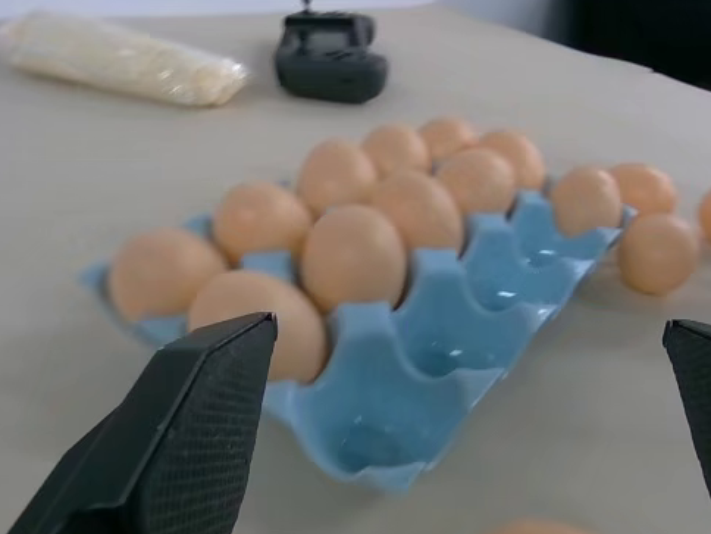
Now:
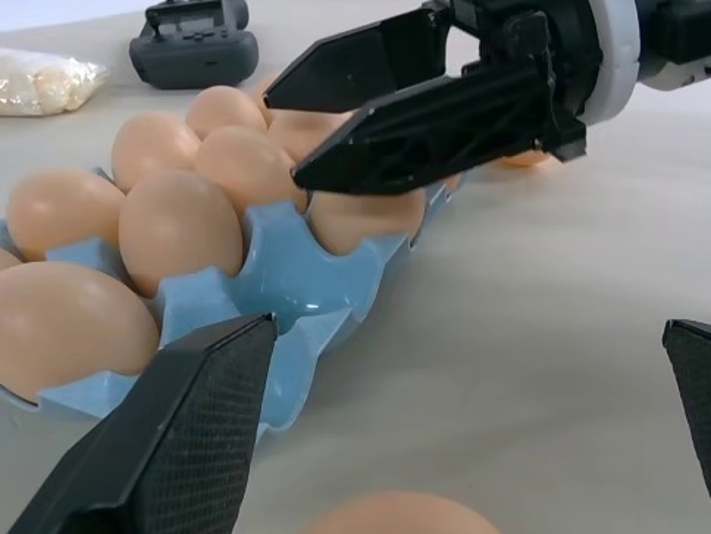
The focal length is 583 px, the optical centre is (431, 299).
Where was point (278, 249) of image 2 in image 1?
[439, 291]
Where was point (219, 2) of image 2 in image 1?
[352, 20]
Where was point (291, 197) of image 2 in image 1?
[454, 246]
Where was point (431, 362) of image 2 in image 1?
[550, 415]
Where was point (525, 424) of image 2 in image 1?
[637, 492]
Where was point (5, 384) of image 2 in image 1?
hidden
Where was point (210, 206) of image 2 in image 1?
[387, 242]
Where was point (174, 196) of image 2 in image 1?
[360, 229]
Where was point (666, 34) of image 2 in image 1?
moved
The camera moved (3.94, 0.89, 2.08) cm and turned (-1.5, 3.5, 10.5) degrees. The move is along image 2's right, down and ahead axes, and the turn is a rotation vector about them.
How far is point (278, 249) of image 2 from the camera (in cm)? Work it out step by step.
In image 1: (439, 291)
Lens distortion: small
With the camera's turn undone = (439, 291) rotated by (1.5, -3.5, -10.5) degrees = (401, 278)
Shift in x = 401 - 278 = 123 px
Pixels from centre = 401 - 431 = -30 px
Depth = (focal length * move right - pixels from centre * move ahead) / shift = (583 * 3.94 - (-30) * 2.08) / 123 = (2297.02 - (-62.4)) / 123 = 2359.42 / 123 = 19.2 cm
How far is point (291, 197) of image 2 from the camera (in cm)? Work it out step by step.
In image 1: (454, 246)
Lens distortion: small
With the camera's turn undone = (454, 246) rotated by (1.5, -3.5, -10.5) degrees = (407, 231)
Shift in x = 407 - 291 = 116 px
Pixels from centre = 407 - 431 = -24 px
Depth = (focal length * move right - pixels from centre * move ahead) / shift = (583 * 3.94 - (-24) * 2.08) / 116 = (2297.02 - (-49.92)) / 116 = 2346.94 / 116 = 20.2 cm
